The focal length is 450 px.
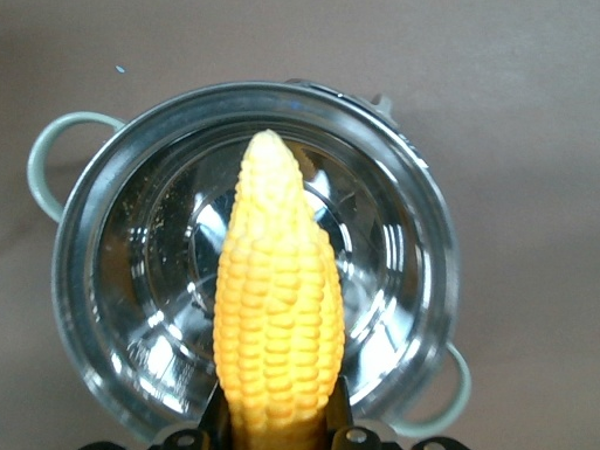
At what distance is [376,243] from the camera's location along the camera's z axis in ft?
1.043

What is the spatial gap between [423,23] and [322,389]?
32.3cm

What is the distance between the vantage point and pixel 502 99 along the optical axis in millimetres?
369

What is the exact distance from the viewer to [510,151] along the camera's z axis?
1.230 ft

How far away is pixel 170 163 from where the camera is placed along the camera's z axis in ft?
0.874

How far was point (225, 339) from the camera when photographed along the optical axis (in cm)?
13.6

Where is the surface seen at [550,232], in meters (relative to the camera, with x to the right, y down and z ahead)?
(0.217, 0.006, 0.384)

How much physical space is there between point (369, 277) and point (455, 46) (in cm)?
20.1

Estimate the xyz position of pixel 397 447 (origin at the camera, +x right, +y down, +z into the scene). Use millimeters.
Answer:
(26, 59, 118)

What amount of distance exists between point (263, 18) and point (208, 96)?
16.7cm

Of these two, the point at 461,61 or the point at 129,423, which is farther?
the point at 461,61

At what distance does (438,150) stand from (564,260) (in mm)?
150

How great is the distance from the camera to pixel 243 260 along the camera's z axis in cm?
13.4

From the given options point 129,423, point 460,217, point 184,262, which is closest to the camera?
point 129,423

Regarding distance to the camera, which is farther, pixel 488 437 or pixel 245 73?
pixel 488 437

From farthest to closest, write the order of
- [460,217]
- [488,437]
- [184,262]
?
[488,437]
[460,217]
[184,262]

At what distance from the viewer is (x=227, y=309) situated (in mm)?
135

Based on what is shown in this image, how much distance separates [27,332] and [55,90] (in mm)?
205

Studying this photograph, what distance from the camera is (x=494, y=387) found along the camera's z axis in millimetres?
401

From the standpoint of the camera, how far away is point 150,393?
265 millimetres

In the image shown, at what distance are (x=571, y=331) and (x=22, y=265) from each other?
0.480 metres

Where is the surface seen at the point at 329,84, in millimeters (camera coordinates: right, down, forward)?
(24, -113, 366)
